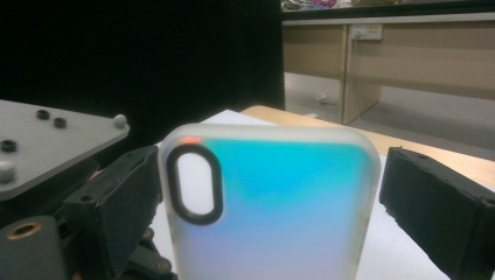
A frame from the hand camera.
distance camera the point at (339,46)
1597 millimetres
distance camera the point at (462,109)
1851 millimetres
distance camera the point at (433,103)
1985 millimetres
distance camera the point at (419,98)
2077 millimetres
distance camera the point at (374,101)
2066 millimetres
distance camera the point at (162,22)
1190 millimetres
